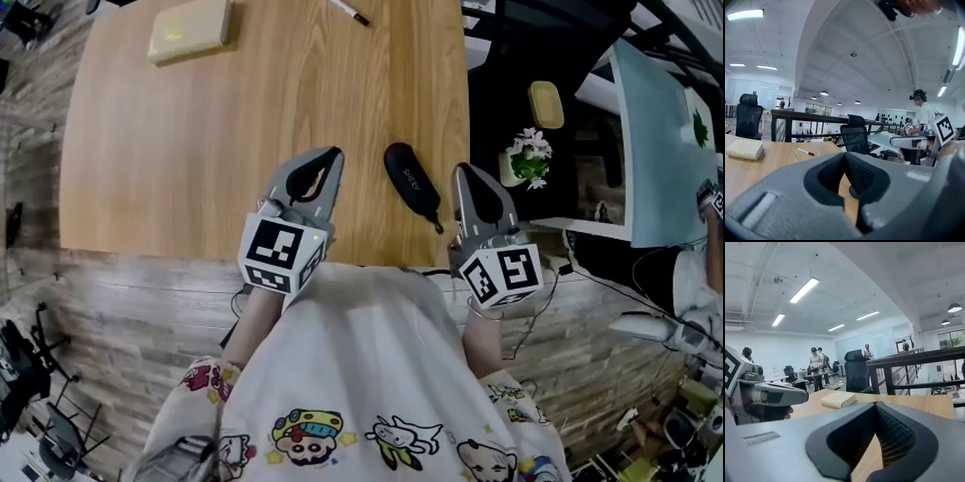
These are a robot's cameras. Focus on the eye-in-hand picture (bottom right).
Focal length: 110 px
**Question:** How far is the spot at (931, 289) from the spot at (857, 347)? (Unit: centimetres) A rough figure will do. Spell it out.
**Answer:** Four hundred thirteen centimetres

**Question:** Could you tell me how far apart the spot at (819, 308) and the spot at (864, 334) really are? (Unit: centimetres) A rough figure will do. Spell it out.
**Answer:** Two hundred forty centimetres

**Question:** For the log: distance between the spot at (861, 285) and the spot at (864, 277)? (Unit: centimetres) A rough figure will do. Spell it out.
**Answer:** Thirty-six centimetres

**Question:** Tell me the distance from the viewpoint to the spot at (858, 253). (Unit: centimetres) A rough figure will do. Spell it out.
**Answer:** Eighty-eight centimetres

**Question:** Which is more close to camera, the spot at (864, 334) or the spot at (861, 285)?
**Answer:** The spot at (861, 285)

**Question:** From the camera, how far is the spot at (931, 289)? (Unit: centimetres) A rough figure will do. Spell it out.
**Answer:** Two hundred forty-five centimetres

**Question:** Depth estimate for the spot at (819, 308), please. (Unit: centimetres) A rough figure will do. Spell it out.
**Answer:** Four hundred thirty-eight centimetres

